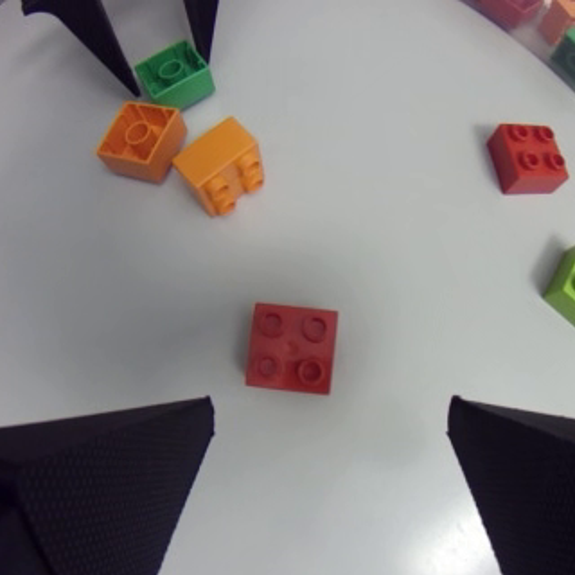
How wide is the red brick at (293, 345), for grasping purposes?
about 32 mm
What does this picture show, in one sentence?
It shows a gripper's view of colourful toy building bricks spread out on a light-coloured surface.
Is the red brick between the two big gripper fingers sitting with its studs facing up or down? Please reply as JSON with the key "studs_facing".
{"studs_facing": "up"}
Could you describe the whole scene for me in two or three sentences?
Several chunky toy building bricks in red, orange and green are scattered over a smooth, pale surface. Two dark gripper fingers reach in from the bottom corners, and another pair of dark, pointed prongs comes in at the top left beside a green brick. A few more bricks are partly visible along the right side and in the top right corner.
